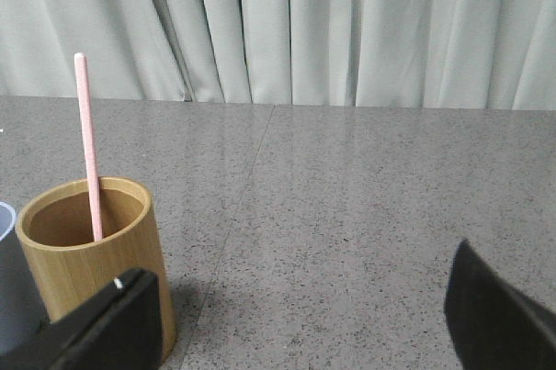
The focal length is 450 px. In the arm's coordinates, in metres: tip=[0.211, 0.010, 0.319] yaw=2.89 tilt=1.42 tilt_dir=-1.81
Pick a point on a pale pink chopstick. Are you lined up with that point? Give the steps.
Pale pink chopstick: pixel (80, 61)
Where the gripper would land if lowered straight down: below the picture
Error right in the picture: about -0.153 m
Error up in the picture: about 0.230 m
Picture right, in the arm's axes = (cos(yaw), sin(yaw)) = (cos(2.89), sin(2.89)) = (-0.969, 0.249)
Picture up, in the arm's axes = (-sin(yaw), cos(yaw)) = (-0.249, -0.969)
Move = error right * picture right + error up * picture up = -0.153 * (-0.969, 0.249) + 0.230 * (-0.249, -0.969) = (0.091, -0.261) m
Target = tip + move = (0.211, 0.010) + (0.091, -0.261) = (0.302, -0.251) m
Length of the move = sqrt(0.091^2 + (-0.261)^2) = 0.276 m
Lined up (within 0.02 m)? 0.276 >= 0.02, so no
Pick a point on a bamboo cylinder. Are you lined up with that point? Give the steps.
Bamboo cylinder: pixel (70, 265)
Where the gripper would land if lowered straight down: below the picture
Error right in the picture: about -0.140 m
Error up in the picture: about 0.121 m
Picture right, in the arm's axes = (cos(yaw), sin(yaw)) = (cos(2.89), sin(2.89)) = (-0.969, 0.249)
Picture up, in the arm's axes = (-sin(yaw), cos(yaw)) = (-0.249, -0.969)
Move = error right * picture right + error up * picture up = -0.140 * (-0.969, 0.249) + 0.121 * (-0.249, -0.969) = (0.106, -0.152) m
Target = tip + move = (0.211, 0.010) + (0.106, -0.152) = (0.317, -0.142) m
Length of the move = sqrt(0.106^2 + (-0.152)^2) = 0.185 m
Lined up (within 0.02 m)? 0.185 >= 0.02, so no
